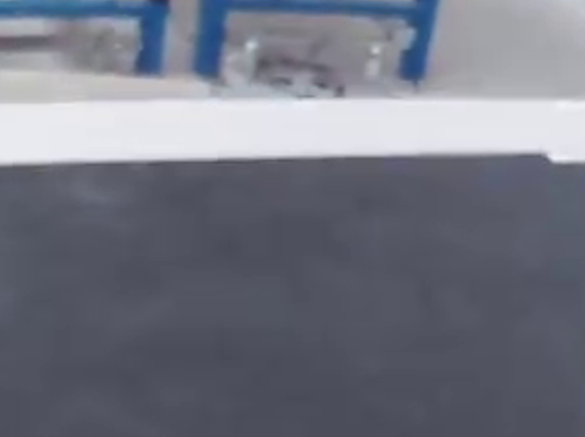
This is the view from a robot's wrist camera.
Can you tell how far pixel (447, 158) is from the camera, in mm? 1088mm
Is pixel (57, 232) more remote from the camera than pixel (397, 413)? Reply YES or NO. YES
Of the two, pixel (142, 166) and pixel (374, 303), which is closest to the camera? pixel (374, 303)
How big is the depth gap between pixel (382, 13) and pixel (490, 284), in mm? 2969mm
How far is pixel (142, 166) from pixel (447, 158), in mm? 299mm
